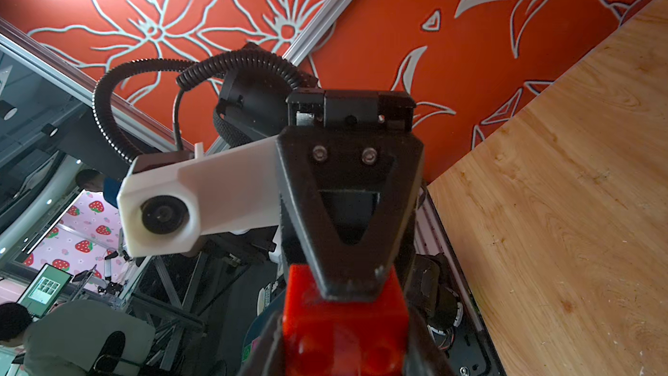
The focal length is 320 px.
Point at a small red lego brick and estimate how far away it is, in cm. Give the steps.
Pixel: (346, 340)
Opposite edges: (284, 344), (406, 351)
Span in pixels = sqrt((406 - 284)**2 + (351 - 344)**2) = 122 px
Actual span ~ 3.1 cm
Depth = focal length * actual span / span in pixels = 320 * 3.1 / 122 = 8.1 cm
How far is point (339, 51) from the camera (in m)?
0.645
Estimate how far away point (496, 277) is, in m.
0.525
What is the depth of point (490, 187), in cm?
63.4
